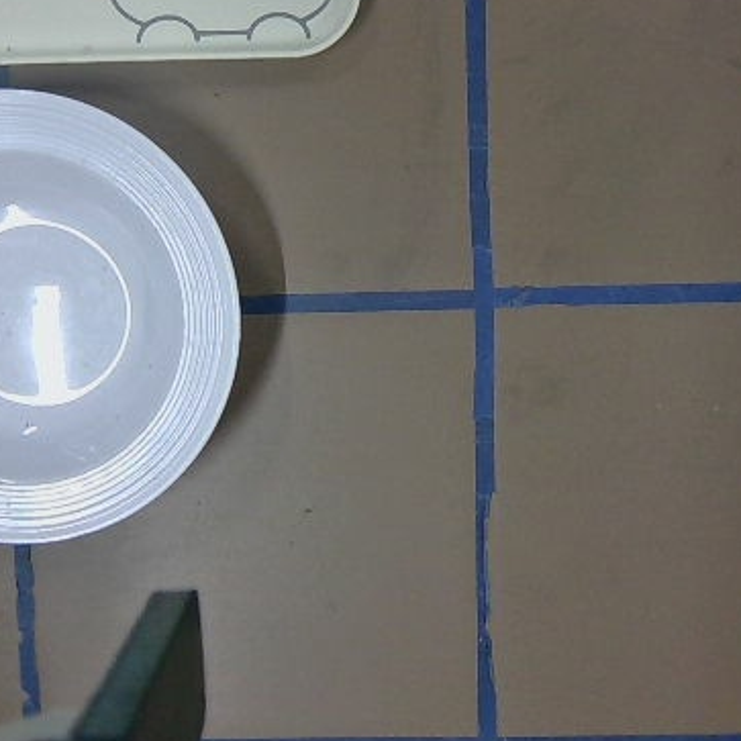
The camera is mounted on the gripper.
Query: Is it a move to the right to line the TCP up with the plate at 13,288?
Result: no
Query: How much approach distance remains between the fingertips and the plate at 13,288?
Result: I'd say 32.8 centimetres.
